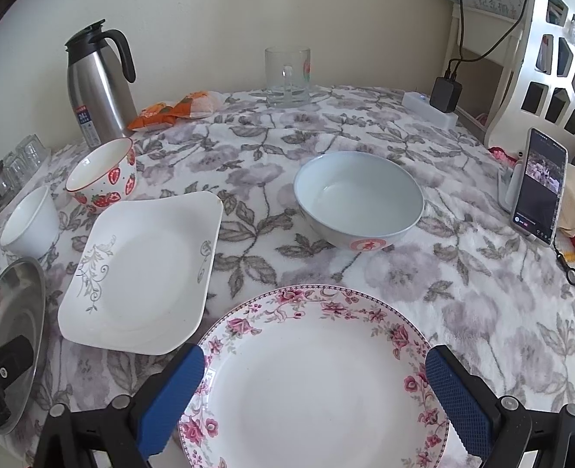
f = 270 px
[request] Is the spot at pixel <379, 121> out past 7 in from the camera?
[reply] yes
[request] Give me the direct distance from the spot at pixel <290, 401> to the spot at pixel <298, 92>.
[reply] 18.1 in
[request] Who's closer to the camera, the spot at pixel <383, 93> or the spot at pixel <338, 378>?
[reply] the spot at pixel <338, 378>
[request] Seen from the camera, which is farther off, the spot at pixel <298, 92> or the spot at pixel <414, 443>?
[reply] the spot at pixel <298, 92>
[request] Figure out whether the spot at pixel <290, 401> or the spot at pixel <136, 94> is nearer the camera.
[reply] the spot at pixel <290, 401>
